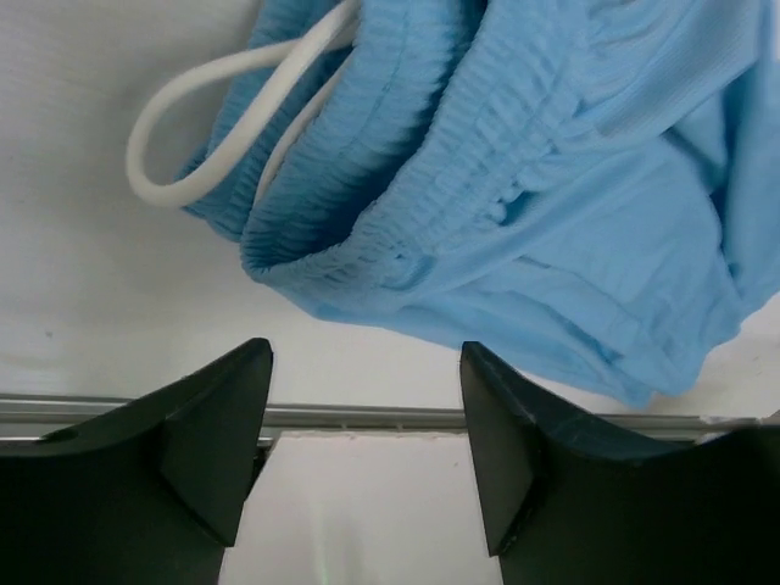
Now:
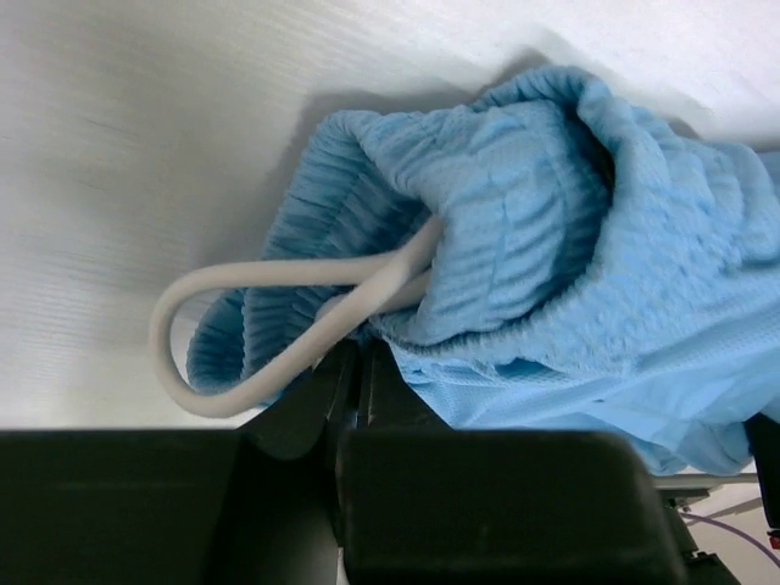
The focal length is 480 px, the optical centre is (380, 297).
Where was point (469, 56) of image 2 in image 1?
out of view
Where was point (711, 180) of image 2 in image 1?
out of view
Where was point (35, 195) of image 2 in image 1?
[64, 18]
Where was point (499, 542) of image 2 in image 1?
on the gripper
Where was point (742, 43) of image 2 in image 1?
out of view
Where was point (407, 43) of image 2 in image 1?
out of view
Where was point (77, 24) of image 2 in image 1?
out of view
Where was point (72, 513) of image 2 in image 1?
on the gripper
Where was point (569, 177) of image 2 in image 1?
out of view
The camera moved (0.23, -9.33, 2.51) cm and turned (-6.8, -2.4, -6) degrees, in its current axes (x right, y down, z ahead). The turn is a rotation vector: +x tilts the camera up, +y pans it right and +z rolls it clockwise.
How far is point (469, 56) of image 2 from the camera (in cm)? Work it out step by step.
In image 1: out of view, so can't triangulate
Estimated depth: about 11.4 cm
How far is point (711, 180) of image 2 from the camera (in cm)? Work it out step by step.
In image 1: out of view, so can't triangulate
Estimated depth: about 12.2 cm
